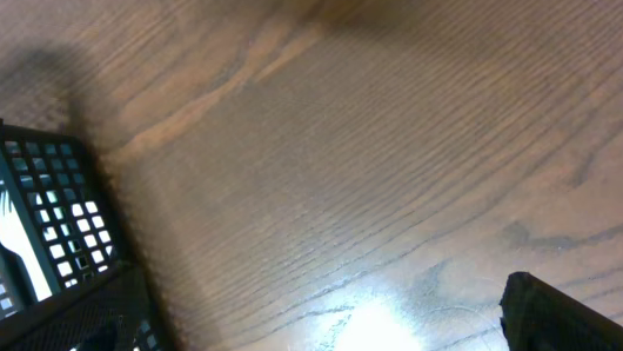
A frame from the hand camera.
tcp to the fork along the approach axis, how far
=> 0.187 m
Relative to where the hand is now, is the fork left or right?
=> left
